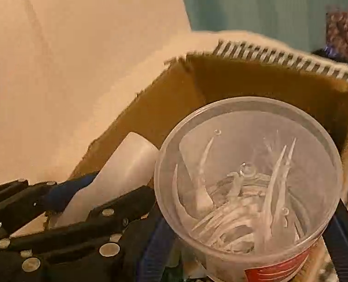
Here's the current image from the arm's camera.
Q1. Estimate depth: the box located at (297, 89).
A1. 0.259 metres

Q2. Estimate depth: point (181, 113).
A2. 0.361 metres

Q3. Estimate depth: point (134, 123).
A3. 0.314 metres

Q4. Estimate depth: point (202, 36).
A4. 0.619 metres

Q5. Estimate depth: point (253, 162).
A5. 0.090 metres

Q6. Estimate depth: point (305, 90).
A6. 0.253 metres

Q7. I need to know which of point (98, 124) and point (174, 73) is farther from the camera.
A7. point (98, 124)

Q8. How far is it from the box located at (297, 89) over to point (181, 113)?
A8. 0.152 metres

